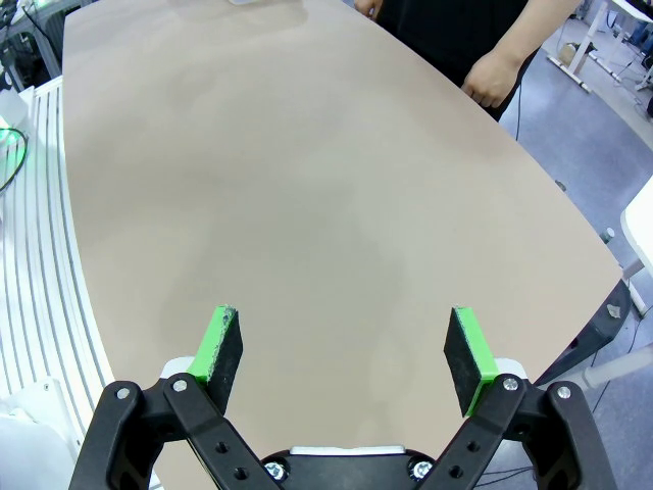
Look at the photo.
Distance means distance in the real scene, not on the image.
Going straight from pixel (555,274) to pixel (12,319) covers 801 millimetres.
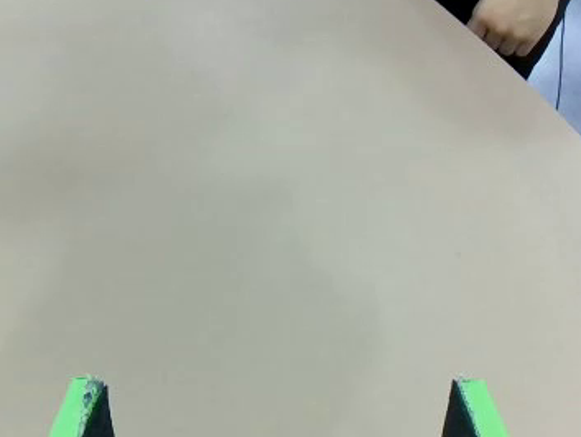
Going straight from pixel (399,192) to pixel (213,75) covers 182 millimetres.
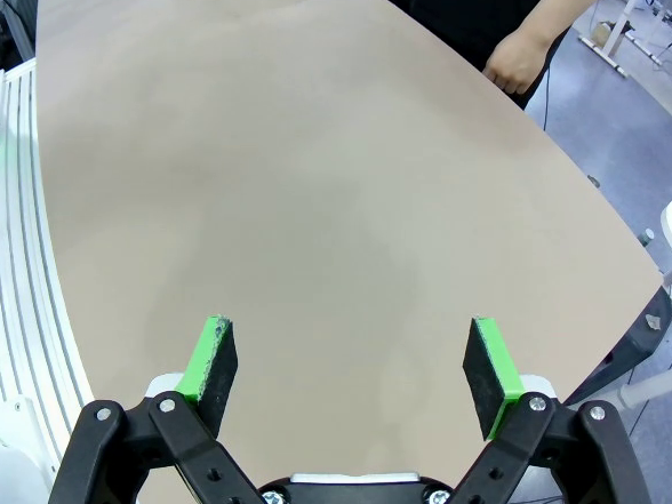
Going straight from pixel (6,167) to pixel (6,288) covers 265 millimetres.
